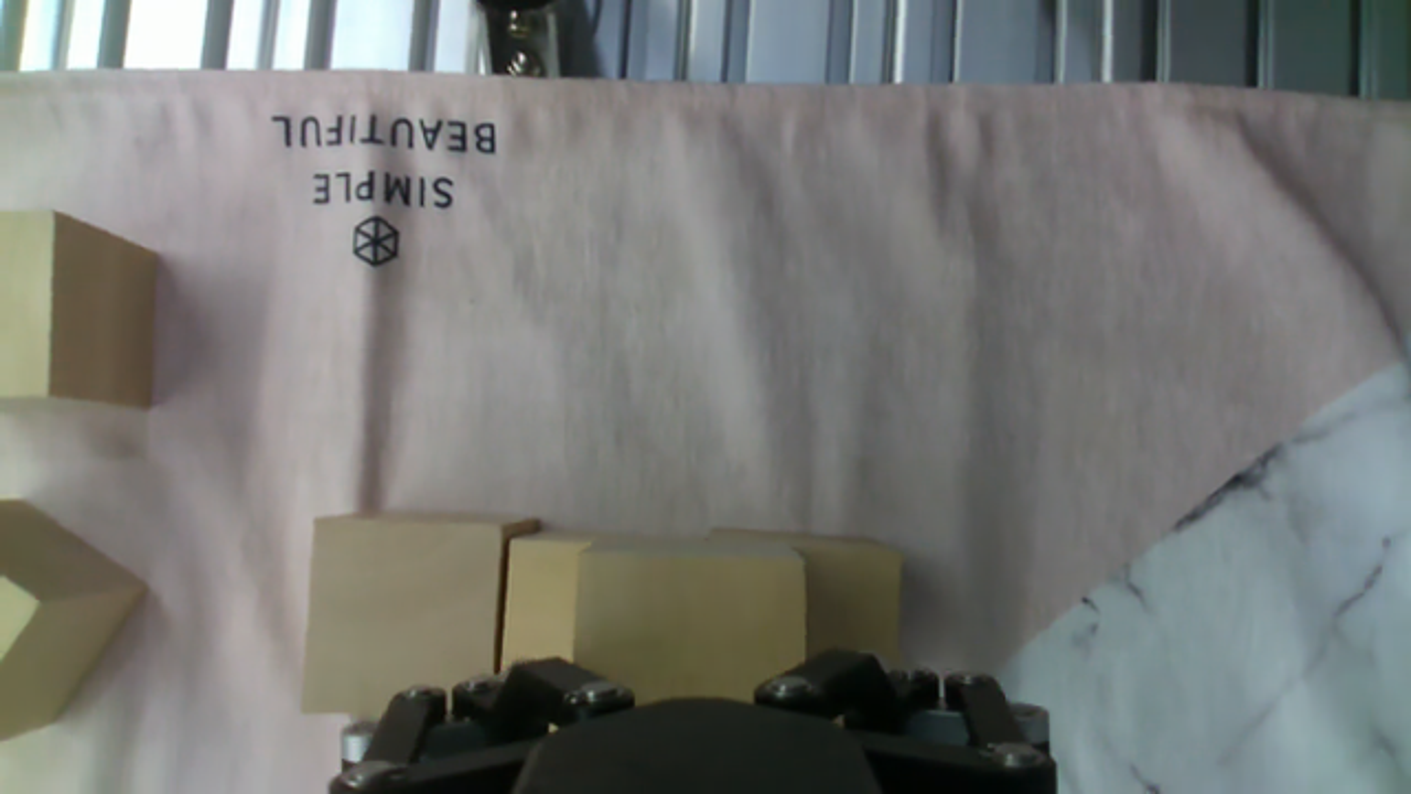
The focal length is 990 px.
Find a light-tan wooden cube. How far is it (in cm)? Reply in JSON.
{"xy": [408, 570], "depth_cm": 30.9}
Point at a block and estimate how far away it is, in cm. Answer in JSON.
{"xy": [76, 274], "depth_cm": 32.9}
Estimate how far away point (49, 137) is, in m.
0.373
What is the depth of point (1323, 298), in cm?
37.0
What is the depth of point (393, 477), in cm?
36.7
